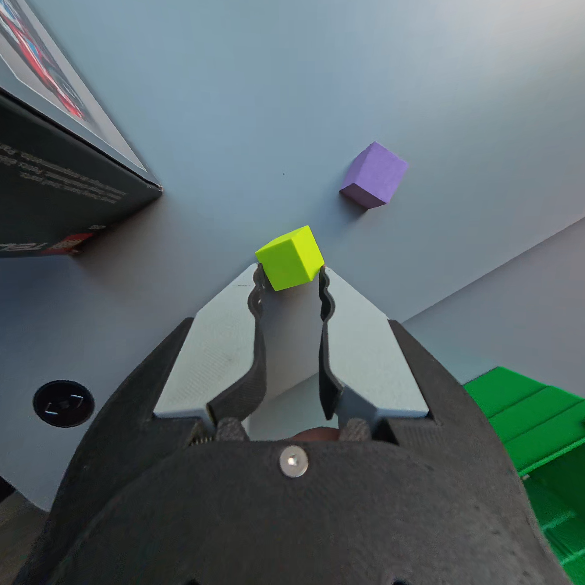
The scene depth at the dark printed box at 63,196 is 3.5 inches.
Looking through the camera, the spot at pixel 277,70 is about 5.7 inches away.
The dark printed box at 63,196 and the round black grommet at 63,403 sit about 5.9 inches from each other.
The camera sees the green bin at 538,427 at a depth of 8.4 inches.
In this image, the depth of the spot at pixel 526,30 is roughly 6.4 inches.
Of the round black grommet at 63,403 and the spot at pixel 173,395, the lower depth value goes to the spot at pixel 173,395.
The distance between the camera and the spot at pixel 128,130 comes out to 5.5 inches.
